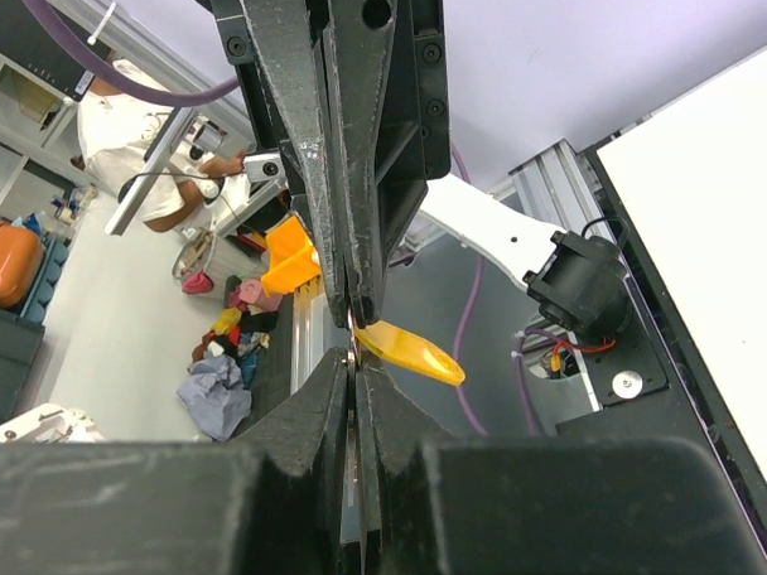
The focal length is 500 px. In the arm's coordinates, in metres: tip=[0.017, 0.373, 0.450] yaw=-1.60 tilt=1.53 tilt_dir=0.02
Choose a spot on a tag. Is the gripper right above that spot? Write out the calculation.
Tag: at (410, 353)
Where the gripper would land: (720, 552)
Offset right in the picture ≈ 0.018 m (as if seen from straight overhead; perspective puts the point's pixel left of the landing spot)
Offset up in the picture ≈ -0.002 m
Picture right, in the arm's axes = (cos(yaw), sin(yaw)) = (cos(-1.60), sin(-1.60)) = (-0.029, -1.000)
Picture up, in the arm's axes = (-sin(yaw), cos(yaw)) = (1.000, -0.029)
Move = offset right * picture right + offset up * picture up = 0.018 * (-0.029, -1.000) + (-0.002) * (1.000, -0.029) = (-0.003, -0.018) m
Goal = tip + move = (0.017, 0.373) + (-0.003, -0.018) = (0.014, 0.355) m
Length of the move = sqrt((-0.003)^2 + (-0.018)^2) = 0.018 m
Lined up (within 0.02 m)? 0.018 < 0.02, so yes
